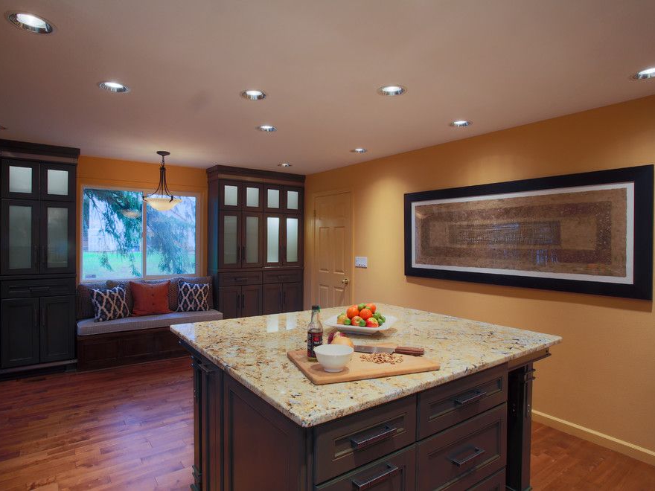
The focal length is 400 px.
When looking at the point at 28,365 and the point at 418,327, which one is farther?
the point at 28,365

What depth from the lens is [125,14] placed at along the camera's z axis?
1.67 m

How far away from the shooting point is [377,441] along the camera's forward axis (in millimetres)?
1336

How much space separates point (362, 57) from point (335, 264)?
348 cm

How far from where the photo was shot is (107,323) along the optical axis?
4.28 m

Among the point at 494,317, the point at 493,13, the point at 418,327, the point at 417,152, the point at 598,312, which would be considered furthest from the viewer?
the point at 417,152

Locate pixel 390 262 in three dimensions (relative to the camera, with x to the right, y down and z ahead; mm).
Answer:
(717, 192, 4566)

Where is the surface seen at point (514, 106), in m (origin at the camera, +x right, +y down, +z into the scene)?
(1.34, -0.99, 2.89)

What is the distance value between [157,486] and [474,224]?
317 centimetres

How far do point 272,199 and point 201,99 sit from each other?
2978mm

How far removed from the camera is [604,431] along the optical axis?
2.96 meters

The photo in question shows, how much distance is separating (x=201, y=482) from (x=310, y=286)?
3771 millimetres

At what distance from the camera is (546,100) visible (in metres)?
2.76

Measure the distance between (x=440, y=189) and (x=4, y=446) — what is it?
4.11m

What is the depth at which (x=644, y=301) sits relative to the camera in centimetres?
273

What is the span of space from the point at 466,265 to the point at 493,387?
80.4 inches

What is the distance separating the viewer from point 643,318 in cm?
275

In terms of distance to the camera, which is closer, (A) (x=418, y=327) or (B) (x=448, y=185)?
(A) (x=418, y=327)

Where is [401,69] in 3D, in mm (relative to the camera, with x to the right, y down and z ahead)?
(415, -992, 2246)

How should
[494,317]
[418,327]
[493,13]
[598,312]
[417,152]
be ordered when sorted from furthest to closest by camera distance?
[417,152]
[494,317]
[598,312]
[418,327]
[493,13]

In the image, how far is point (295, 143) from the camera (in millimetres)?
3994

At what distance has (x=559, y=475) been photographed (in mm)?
2546

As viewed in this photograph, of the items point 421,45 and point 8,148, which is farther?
point 8,148
